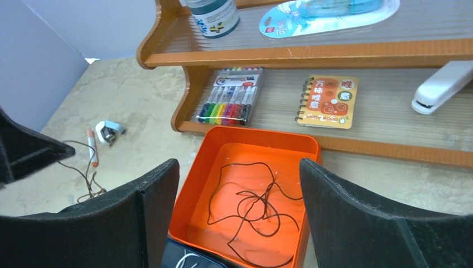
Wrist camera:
Where along the depth axis is the stapler at pixel 437,89, counting from the camera in inches? Roughly is fine. Number only.
12

How far does the camera sit from the orange tray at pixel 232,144 in inches? Roughly is fine. Number only.
17

fingertips to the small notebook, forward component along the approach axis only in inches? Roughly is fine. Number only.
9

Gripper needs to go left or right to reach the small notebook?
right

